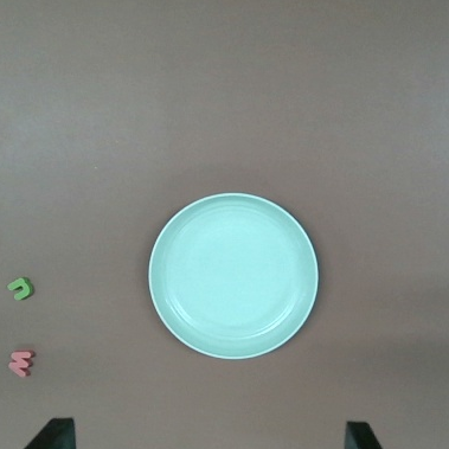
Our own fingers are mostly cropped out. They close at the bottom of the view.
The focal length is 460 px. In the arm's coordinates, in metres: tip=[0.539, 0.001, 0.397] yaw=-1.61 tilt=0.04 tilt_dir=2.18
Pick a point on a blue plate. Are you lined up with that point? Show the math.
Blue plate: at (232, 262)
Going straight down, the gripper lands at: (243, 267)
Error right in the image ≈ -0.013 m
Error up in the image ≈ 0.006 m
Image right, in the arm's axes = (cos(yaw), sin(yaw)) = (cos(-1.61), sin(-1.61)) = (-0.039, -0.999)
Image up, in the arm's axes = (-sin(yaw), cos(yaw)) = (0.999, -0.039)
Move = error right · image right + error up · image up = -0.013 · (-0.039, -0.999) + 0.006 · (0.999, -0.039) = (0.007, 0.013) m
Goal = tip + move = (0.539, 0.001) + (0.007, 0.013) = (0.546, 0.014) m
Distance to move = √(0.007² + 0.013²) = 0.015 m
Lined up (within 0.02 m)? 0.015 < 0.02, so yes
